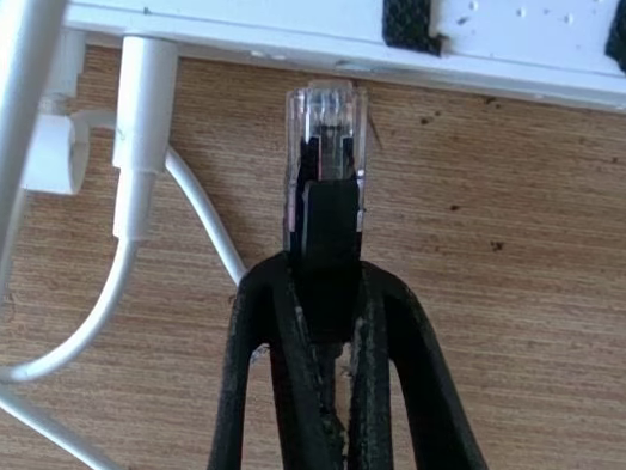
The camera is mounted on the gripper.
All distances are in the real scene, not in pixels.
the point at (x=55, y=237) / the point at (x=350, y=190) distance ... 0.060 m.
the point at (x=350, y=190)/the point at (x=55, y=237) closer to camera ... The point at (x=350, y=190).
the point at (x=102, y=101) z distance from camera ... 0.140 m.
measured depth of the point at (x=268, y=218) ... 0.143 m.
